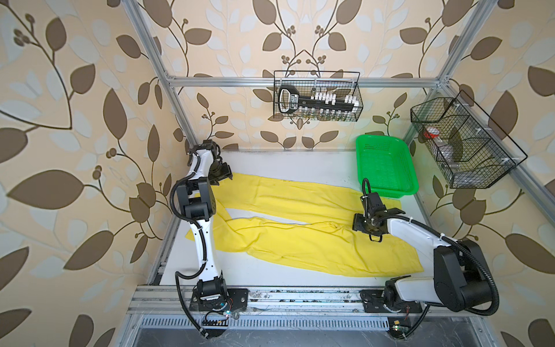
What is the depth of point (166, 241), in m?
0.94
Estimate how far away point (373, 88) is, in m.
0.99
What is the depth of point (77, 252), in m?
0.56
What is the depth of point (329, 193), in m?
1.05
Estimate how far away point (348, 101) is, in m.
0.84
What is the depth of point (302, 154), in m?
1.23
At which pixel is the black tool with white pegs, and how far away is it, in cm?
(290, 101), 86.1 cm
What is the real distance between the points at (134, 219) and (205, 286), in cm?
36.4
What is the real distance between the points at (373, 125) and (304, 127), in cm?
36.5
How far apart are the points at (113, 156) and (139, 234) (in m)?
0.31
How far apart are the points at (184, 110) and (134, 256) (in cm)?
68.7
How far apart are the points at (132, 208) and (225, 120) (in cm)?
58.4
